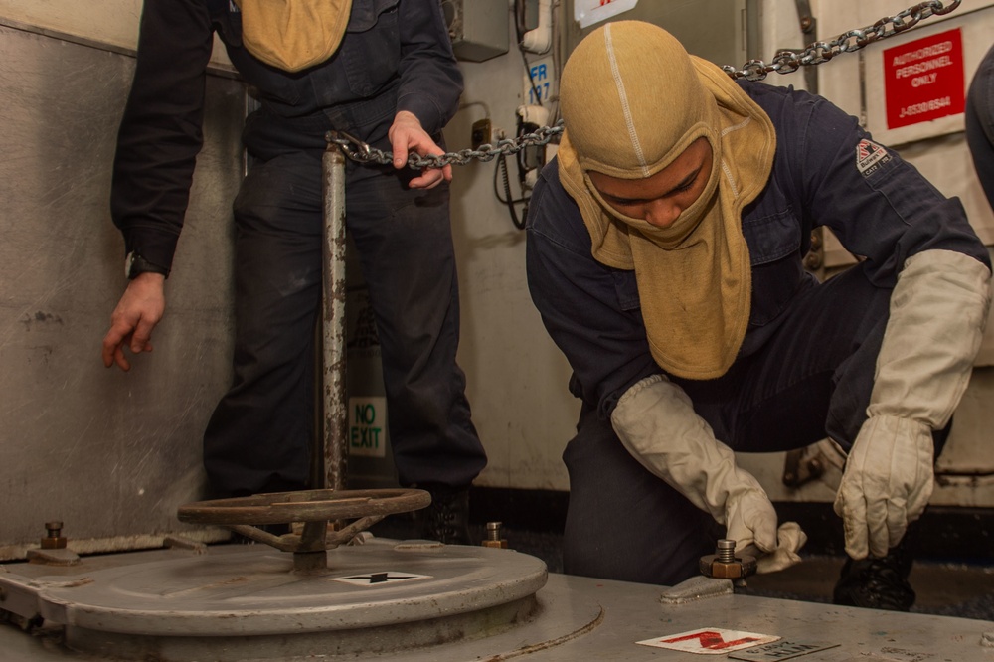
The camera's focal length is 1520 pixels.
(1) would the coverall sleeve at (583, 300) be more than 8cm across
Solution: yes
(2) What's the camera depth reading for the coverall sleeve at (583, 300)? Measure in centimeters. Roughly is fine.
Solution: 260cm
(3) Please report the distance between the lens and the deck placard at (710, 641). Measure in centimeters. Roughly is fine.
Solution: 193cm
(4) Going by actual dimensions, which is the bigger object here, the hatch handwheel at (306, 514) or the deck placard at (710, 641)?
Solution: the hatch handwheel
